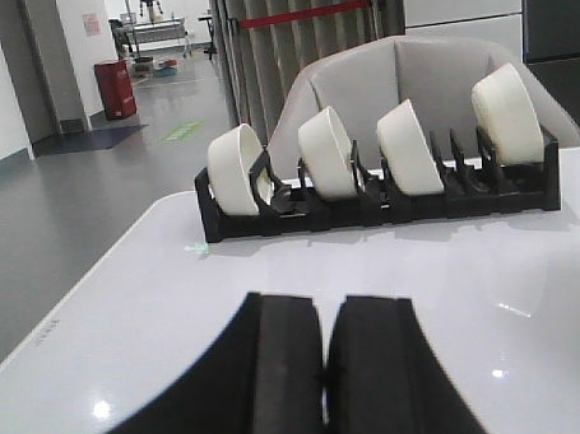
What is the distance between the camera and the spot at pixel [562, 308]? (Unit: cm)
48.5

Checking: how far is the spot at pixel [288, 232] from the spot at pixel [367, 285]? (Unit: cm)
17.2

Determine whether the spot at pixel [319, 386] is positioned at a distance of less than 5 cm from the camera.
no

